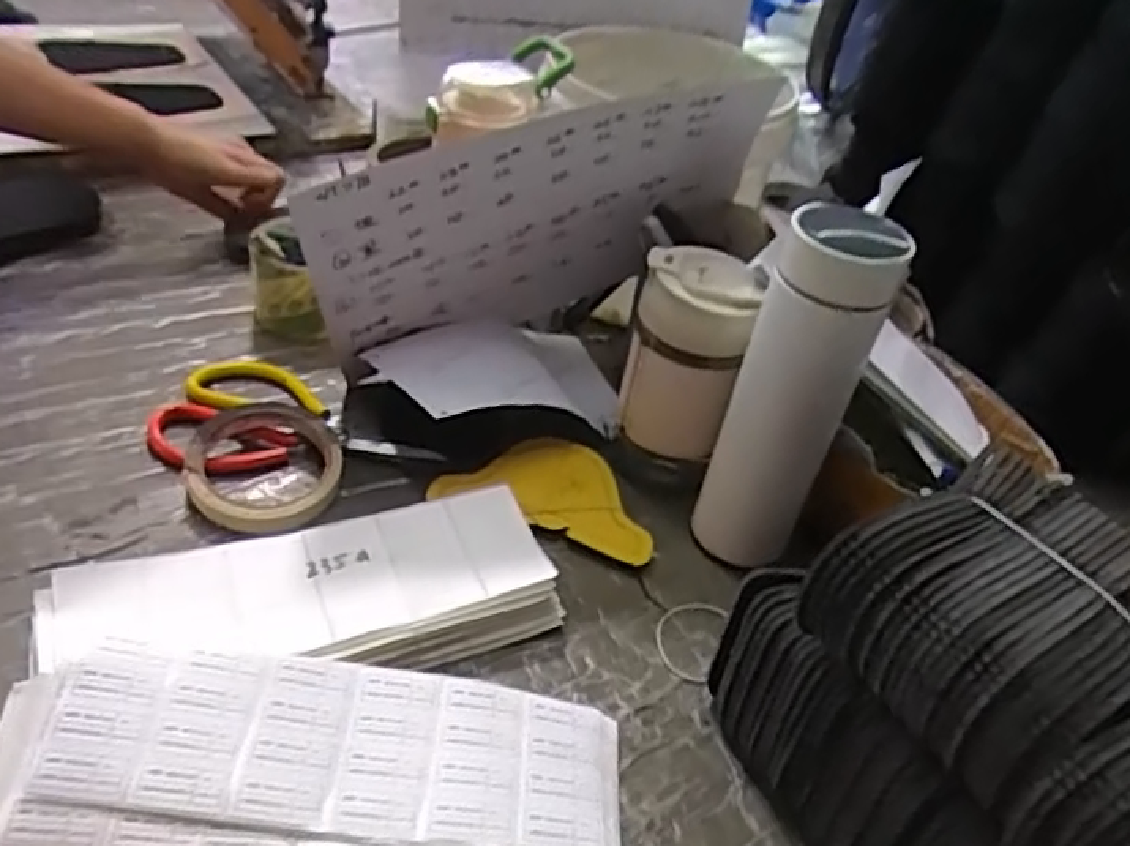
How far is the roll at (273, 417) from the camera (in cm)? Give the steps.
Edge pixels: (182, 470), (343, 469)
True size ~ 10.1 cm
Apparent size = sqrt((343 - 182)**2 + (470 - 469)**2) = 161 px
Focal length ~ 890 px
Depth = focal length * true size / apparent size = 890 * 10.1 / 161 = 55.8 cm
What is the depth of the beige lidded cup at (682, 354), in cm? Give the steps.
Edge pixels: (714, 249), (659, 456)
True size ~ 14.2 cm
Apparent size = sqrt((714 - 659)**2 + (456 - 249)**2) = 214 px
Depth = focal length * true size / apparent size = 890 * 14.2 / 214 = 59.1 cm
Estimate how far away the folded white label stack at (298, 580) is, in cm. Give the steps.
Edge pixels: (32, 664), (556, 567)
True size ~ 29.0 cm
Apparent size = sqrt((556 - 32)**2 + (664 - 567)**2) = 533 px
Depth = focal length * true size / apparent size = 890 * 29.0 / 533 = 48.4 cm
